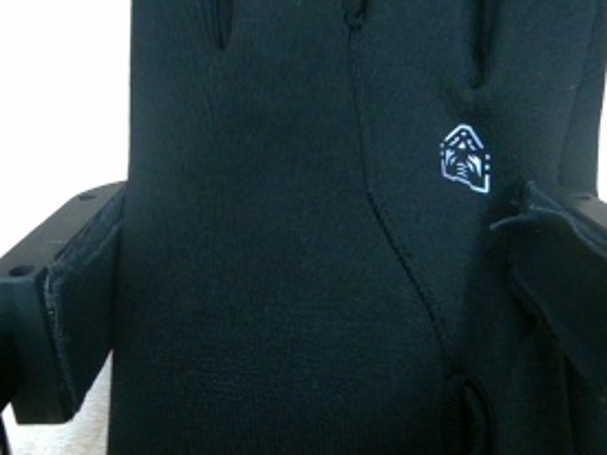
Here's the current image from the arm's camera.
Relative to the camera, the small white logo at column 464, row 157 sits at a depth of ten centimetres.
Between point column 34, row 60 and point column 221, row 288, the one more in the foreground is point column 221, row 288.
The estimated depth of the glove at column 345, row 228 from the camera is nine centimetres.
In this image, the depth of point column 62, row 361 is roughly seven centimetres.
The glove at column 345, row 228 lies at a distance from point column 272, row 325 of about two centimetres.
